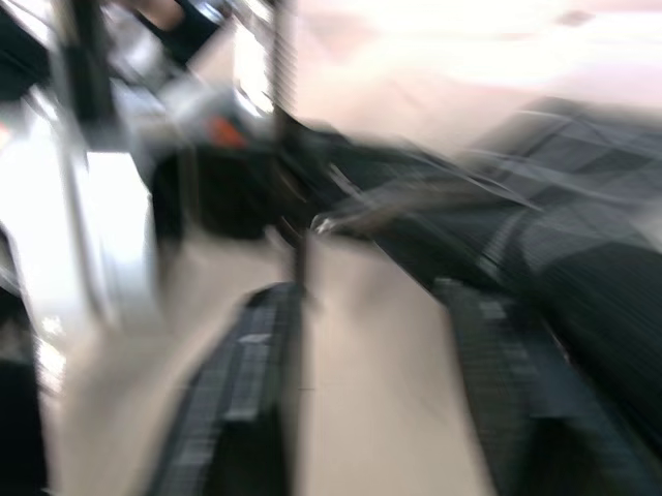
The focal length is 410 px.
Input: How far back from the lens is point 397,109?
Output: 23.8 centimeters
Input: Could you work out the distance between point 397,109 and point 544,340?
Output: 19.8 centimeters
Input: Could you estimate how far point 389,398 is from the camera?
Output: 13.2 centimeters
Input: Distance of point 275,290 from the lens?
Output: 8.4 centimeters
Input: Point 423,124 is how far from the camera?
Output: 22.0 centimeters
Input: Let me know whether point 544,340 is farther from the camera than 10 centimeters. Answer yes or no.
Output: no
